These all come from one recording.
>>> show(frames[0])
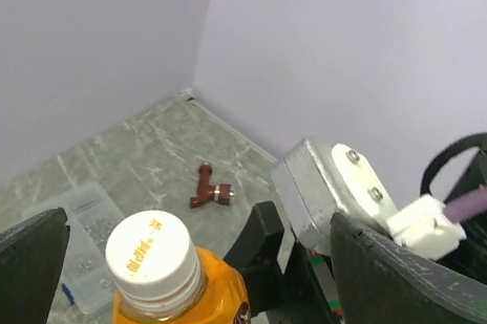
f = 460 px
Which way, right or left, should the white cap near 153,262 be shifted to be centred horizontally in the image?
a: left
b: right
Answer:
b
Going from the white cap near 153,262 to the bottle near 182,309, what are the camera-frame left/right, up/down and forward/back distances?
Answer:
0.8 centimetres right / 2.0 centimetres down / 1.3 centimetres forward
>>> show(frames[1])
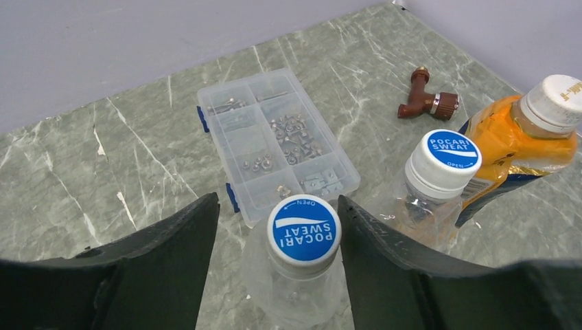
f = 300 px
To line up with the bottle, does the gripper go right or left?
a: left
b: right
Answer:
b
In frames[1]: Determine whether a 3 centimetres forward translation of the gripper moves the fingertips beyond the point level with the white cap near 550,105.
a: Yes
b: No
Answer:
b
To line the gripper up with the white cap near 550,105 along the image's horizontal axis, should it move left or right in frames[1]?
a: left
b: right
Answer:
b
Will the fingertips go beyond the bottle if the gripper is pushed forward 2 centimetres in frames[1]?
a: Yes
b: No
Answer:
b
